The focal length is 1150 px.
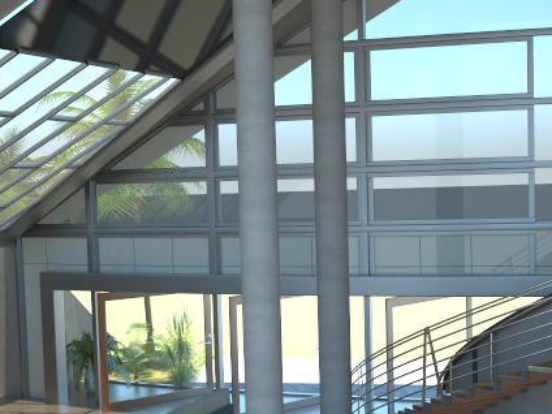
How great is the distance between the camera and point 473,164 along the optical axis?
16731 millimetres

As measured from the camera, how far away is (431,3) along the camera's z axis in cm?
1693

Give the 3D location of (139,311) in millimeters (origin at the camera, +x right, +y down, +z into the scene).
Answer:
(-2286, 1766, 19380)

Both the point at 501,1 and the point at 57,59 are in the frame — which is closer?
the point at 57,59

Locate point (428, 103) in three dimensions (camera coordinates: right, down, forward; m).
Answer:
(2.23, -1.50, 16.91)

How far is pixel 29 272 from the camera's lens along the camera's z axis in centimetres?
2034

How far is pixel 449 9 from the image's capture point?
663 inches

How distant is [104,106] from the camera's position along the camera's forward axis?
638 inches

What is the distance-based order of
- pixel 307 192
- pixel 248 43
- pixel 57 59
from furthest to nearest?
pixel 307 192
pixel 57 59
pixel 248 43

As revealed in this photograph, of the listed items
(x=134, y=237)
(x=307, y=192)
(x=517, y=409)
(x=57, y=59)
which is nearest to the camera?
(x=517, y=409)

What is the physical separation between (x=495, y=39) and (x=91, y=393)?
31.3ft

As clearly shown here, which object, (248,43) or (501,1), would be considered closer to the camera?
(248,43)

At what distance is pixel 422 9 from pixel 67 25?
19.9 feet

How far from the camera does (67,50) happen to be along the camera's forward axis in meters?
13.6

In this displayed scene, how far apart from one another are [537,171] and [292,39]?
419cm

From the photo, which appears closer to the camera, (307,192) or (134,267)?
(307,192)

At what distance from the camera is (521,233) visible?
653 inches

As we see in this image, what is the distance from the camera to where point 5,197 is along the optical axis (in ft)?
58.8

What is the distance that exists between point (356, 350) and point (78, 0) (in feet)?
46.3

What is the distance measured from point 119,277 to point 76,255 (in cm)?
122

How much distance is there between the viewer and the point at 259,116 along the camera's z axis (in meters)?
11.1

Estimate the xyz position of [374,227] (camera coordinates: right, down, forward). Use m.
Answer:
(1.47, 0.31, 17.23)

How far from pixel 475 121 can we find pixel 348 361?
494cm
